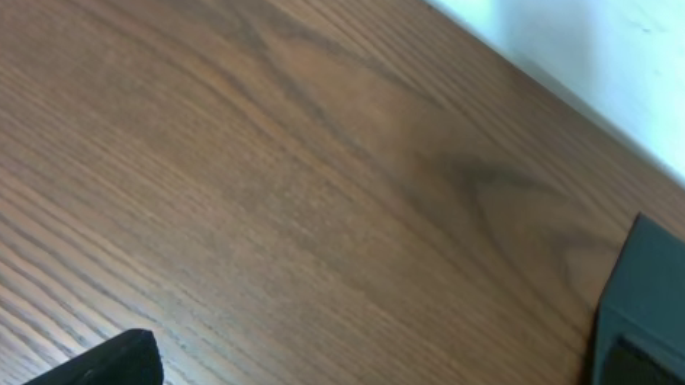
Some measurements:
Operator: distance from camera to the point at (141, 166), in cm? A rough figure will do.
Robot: 32 centimetres
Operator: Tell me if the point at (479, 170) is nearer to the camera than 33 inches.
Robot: yes
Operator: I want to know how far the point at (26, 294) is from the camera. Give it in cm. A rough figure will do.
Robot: 30 centimetres
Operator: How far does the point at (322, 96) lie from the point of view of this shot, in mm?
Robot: 342 millimetres
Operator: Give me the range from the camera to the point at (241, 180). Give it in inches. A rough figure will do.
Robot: 13 inches
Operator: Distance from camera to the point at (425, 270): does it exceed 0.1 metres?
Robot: yes
